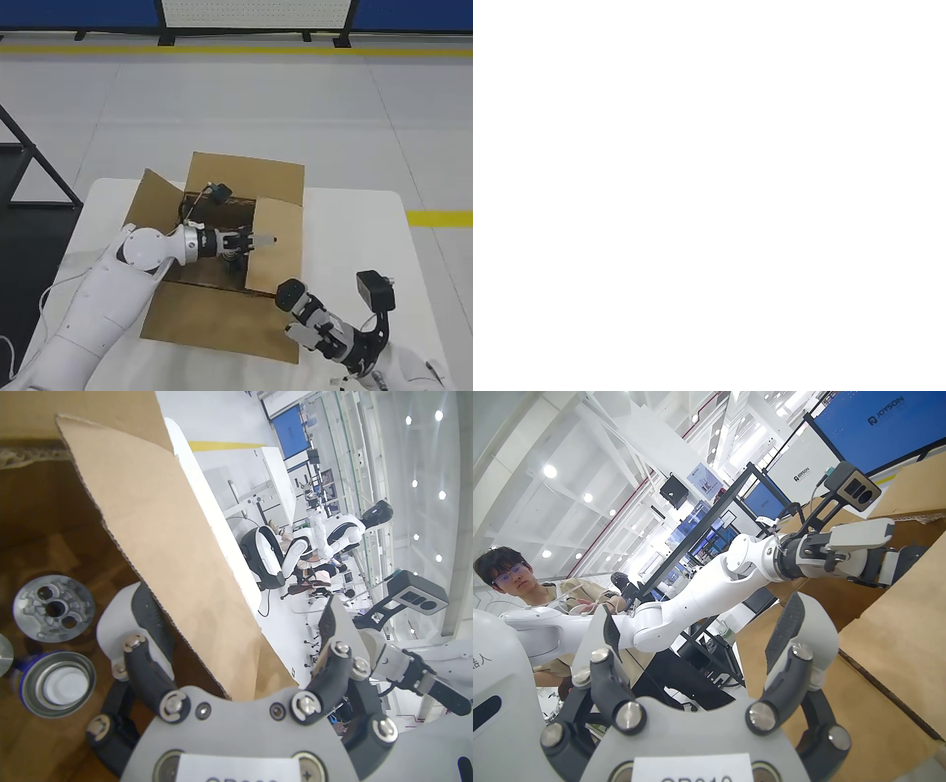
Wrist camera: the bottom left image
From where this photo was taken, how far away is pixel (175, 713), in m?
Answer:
0.059 m.
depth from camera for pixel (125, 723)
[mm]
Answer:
69 mm.
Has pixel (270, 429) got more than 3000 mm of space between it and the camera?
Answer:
Yes.
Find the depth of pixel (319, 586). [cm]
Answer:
253.5 cm.
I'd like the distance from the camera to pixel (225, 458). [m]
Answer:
2.236 m.
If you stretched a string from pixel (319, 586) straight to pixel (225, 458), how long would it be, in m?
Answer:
2.155 m.
